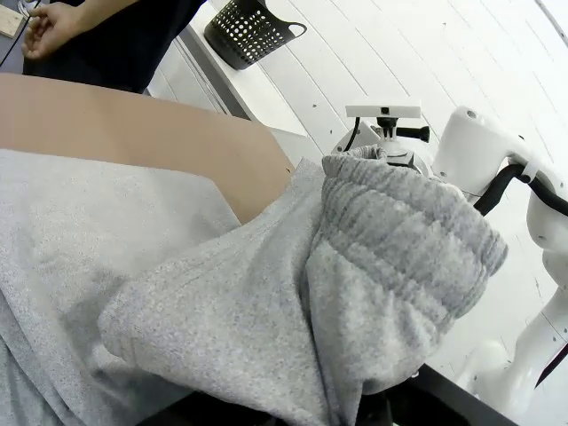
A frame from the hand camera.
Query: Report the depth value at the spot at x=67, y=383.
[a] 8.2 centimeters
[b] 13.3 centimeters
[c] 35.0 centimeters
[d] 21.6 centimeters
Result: [b]
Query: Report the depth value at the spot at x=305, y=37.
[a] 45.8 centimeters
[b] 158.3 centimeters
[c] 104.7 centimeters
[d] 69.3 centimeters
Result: [b]
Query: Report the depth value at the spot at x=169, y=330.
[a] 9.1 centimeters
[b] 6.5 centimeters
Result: [a]
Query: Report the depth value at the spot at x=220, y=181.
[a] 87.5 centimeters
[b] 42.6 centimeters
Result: [b]
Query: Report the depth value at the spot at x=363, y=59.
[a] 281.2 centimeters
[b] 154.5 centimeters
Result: [b]
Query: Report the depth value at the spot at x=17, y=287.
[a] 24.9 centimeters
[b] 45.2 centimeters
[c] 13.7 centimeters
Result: [c]
